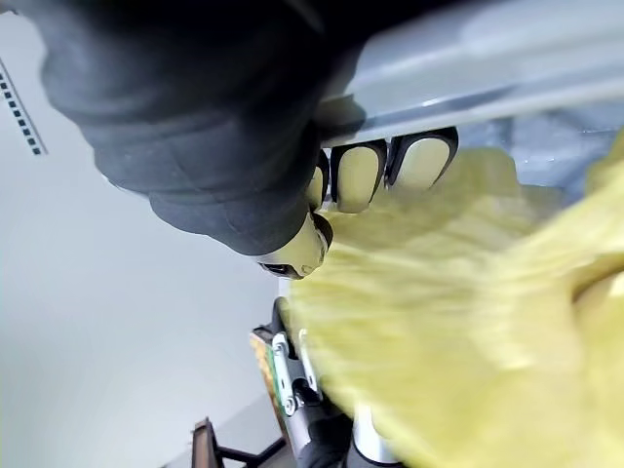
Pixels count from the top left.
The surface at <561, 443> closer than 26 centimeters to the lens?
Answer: Yes
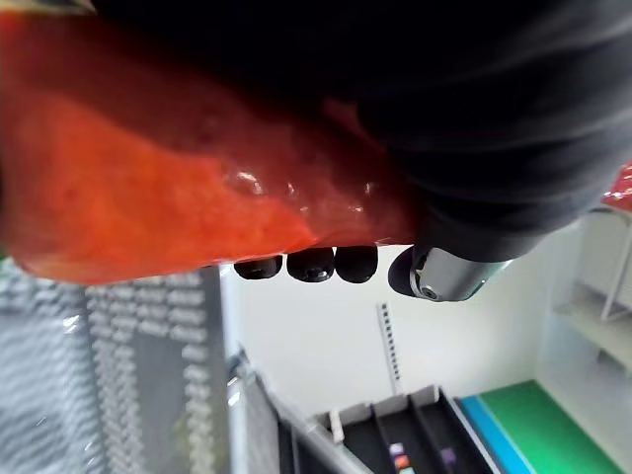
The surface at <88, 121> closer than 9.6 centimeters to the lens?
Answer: Yes
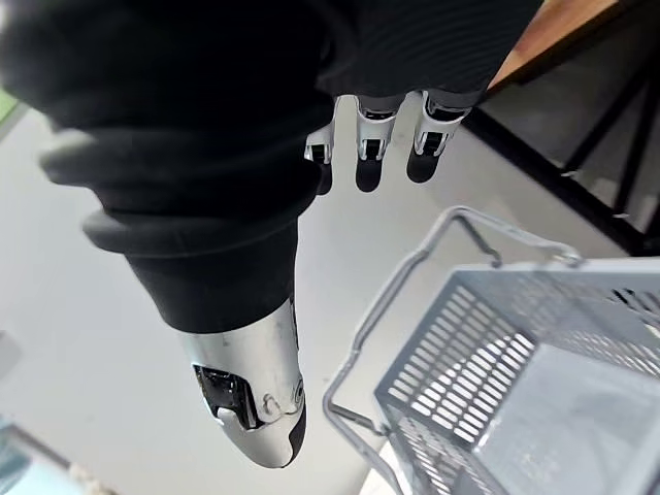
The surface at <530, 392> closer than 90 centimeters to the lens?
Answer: Yes
